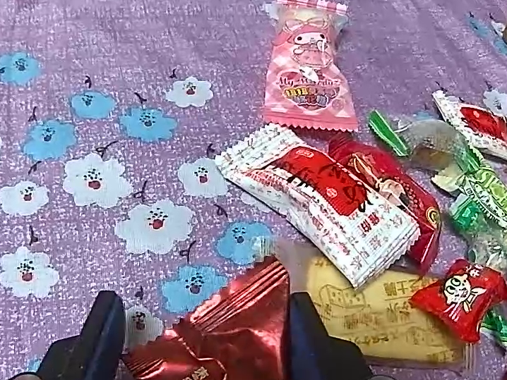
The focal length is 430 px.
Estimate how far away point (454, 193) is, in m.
0.181
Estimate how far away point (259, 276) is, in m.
0.129
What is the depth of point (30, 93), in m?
0.177
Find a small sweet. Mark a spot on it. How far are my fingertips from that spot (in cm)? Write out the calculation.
Where the fingertips would meet: pixel (201, 300), depth: about 13.1 cm
Small sweet: pixel (359, 229), depth: about 14.2 cm
Forward = object depth - fingertip depth = 14.2 - 13.1 = 1.1 cm
Right of the fingertips: about 5.4 cm
Down from the fingertips: about -2.0 cm
Straight-line distance = sqrt(forward^2 + right^2 + down^2) = sqrt(1.1^2 + 5.4^2 + (-2.0)^2) = 5.9 cm
